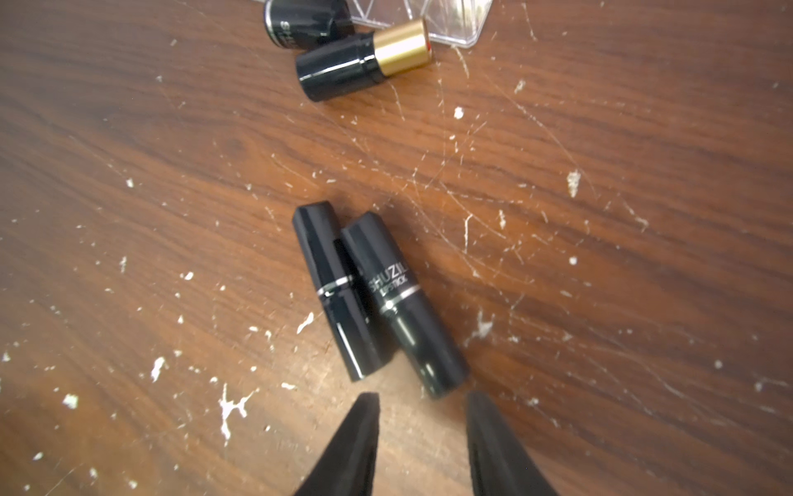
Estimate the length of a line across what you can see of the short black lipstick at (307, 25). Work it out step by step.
Real size ≈ 4.6 cm
Edge pixels: (264, 25), (352, 25)
Size in the image = 352 - 264 = 88 px
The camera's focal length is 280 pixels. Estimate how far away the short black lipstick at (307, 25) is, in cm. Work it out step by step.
Depth = focal length × real size / size in the image = 280 × 4.6 / 88 = 14.6 cm
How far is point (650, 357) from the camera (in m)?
0.11
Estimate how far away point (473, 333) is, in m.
0.13
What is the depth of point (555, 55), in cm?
12.8
